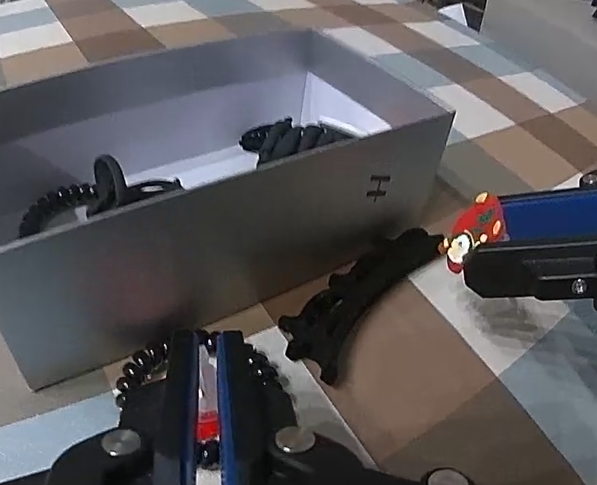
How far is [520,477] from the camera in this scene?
0.15 meters

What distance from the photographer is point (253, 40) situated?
223 millimetres

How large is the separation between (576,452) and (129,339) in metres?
0.17

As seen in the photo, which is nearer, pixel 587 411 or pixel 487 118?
pixel 587 411

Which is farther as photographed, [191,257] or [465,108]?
[465,108]

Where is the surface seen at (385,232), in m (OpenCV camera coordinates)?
(0.038, -0.004, 0.213)

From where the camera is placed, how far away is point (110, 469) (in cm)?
6.8

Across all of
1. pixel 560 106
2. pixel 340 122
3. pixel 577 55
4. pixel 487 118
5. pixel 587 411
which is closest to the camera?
pixel 587 411

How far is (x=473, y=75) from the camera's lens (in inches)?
15.60

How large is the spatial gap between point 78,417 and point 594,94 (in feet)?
1.70

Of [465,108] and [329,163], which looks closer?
[329,163]

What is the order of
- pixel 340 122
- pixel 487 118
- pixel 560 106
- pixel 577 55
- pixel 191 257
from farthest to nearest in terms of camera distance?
pixel 577 55 > pixel 560 106 > pixel 487 118 > pixel 340 122 > pixel 191 257

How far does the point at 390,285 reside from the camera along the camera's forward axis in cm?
19.9

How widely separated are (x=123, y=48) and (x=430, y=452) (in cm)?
34.8

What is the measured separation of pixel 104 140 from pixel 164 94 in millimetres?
35

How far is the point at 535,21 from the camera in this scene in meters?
0.46

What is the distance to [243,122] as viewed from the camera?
9.84 inches

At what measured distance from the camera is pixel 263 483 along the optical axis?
7.5cm

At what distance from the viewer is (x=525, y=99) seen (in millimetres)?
380

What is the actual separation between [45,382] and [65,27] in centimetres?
35.9

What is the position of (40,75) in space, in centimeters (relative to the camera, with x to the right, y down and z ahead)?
(-18.3, -12.2, 30.4)

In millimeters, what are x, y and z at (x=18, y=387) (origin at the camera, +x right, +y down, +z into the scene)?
(-93, 51, 142)

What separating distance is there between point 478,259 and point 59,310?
0.419 feet
